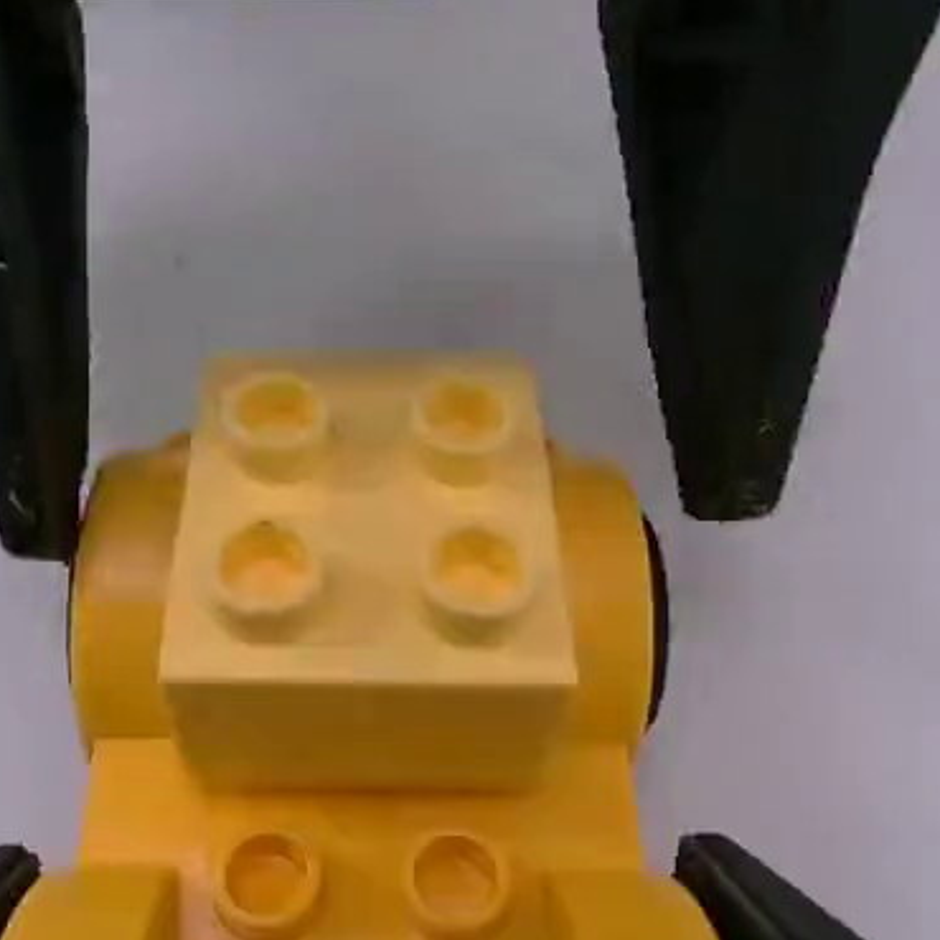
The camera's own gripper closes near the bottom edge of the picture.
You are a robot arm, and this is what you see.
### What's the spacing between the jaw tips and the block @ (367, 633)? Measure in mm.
About 30 mm

